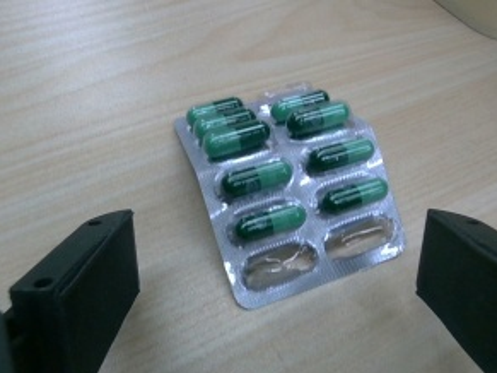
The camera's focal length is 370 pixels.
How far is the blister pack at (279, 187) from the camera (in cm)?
11.8
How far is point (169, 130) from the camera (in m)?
0.141
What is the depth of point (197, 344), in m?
0.102
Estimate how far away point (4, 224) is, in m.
0.117
